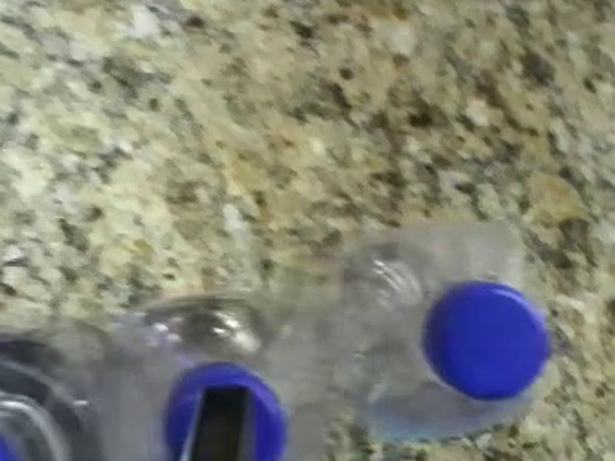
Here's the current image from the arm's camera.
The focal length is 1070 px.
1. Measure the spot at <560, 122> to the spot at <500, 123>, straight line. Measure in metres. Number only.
0.027
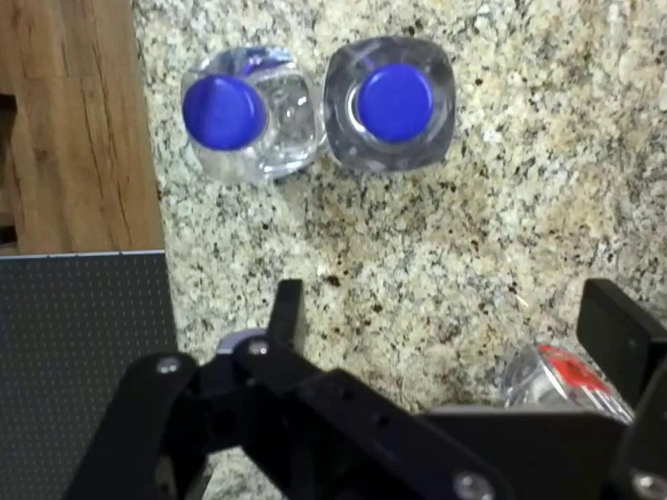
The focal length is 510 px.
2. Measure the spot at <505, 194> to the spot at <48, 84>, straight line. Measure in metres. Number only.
1.219
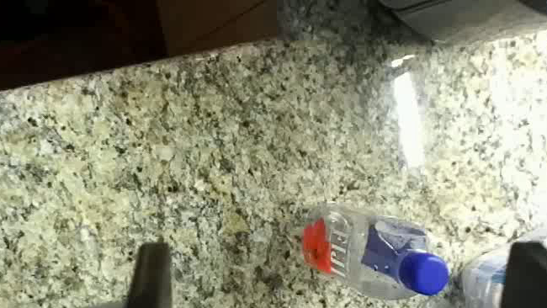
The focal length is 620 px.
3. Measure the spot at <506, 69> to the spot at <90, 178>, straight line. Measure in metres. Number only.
0.444
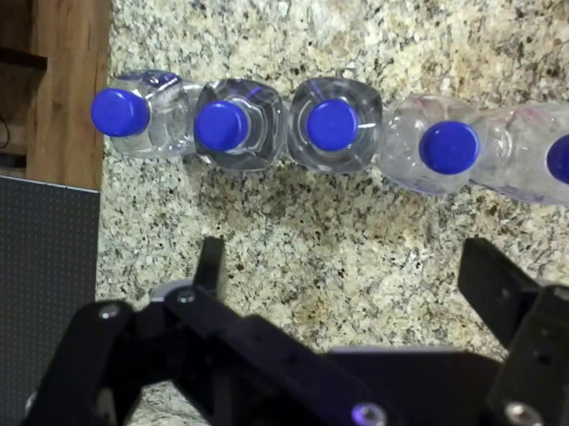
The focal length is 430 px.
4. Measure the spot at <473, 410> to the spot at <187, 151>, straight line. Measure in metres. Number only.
0.279
